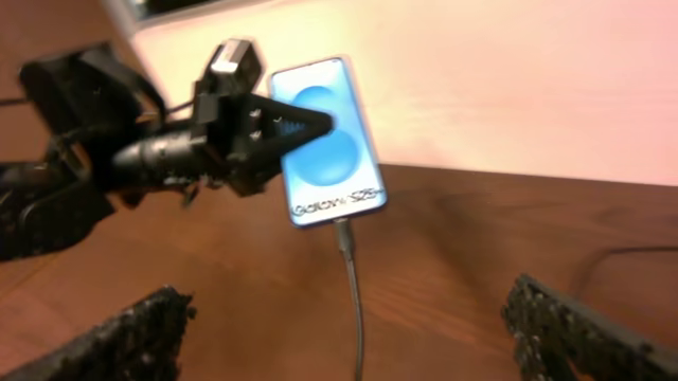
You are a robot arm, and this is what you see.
the point at (150, 308) camera range	9 cm
depth separation the point at (576, 345) to the point at (149, 204)	82 cm
sensor-to-point at (634, 106) distance	49 cm
viewer distance to the point at (436, 194)	64 cm
the point at (253, 19) depth estimate	69 cm
camera depth of the point at (271, 316)	52 cm
distance from the point at (150, 308) to the point at (253, 19)	72 cm
